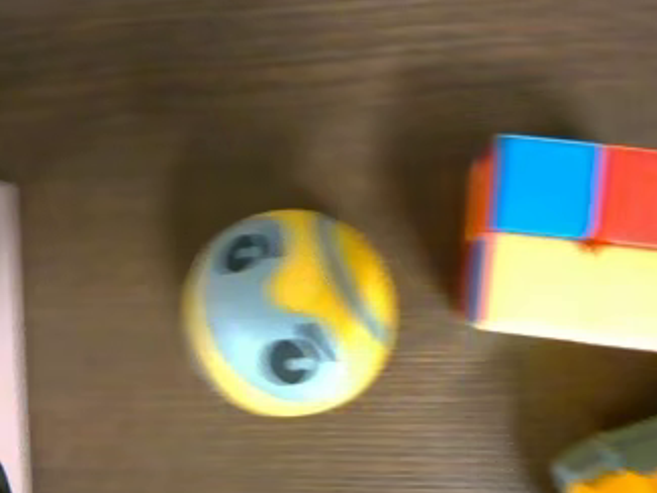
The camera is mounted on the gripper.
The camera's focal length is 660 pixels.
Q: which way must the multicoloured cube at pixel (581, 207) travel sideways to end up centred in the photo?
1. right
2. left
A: 2
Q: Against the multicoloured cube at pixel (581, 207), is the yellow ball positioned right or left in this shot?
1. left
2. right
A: 1
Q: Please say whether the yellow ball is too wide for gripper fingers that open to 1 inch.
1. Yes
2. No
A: 1
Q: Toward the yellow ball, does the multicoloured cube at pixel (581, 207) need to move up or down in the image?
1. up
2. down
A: 2
